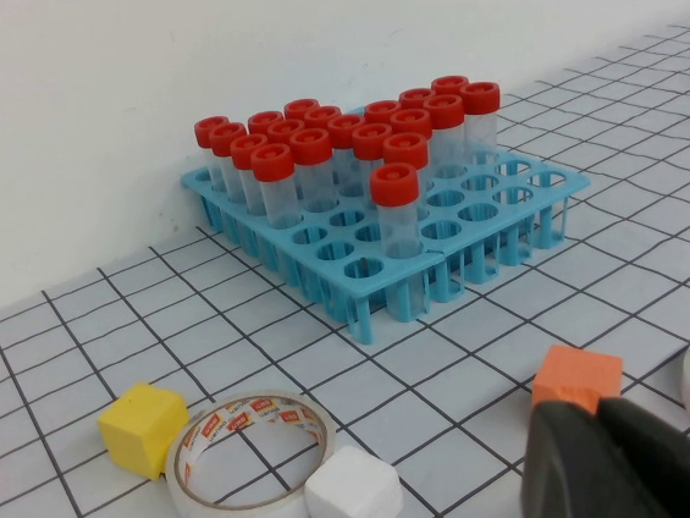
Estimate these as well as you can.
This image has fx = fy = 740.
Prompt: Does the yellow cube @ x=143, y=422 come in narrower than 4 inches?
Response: Yep

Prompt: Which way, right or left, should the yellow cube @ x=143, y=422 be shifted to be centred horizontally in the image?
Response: Right

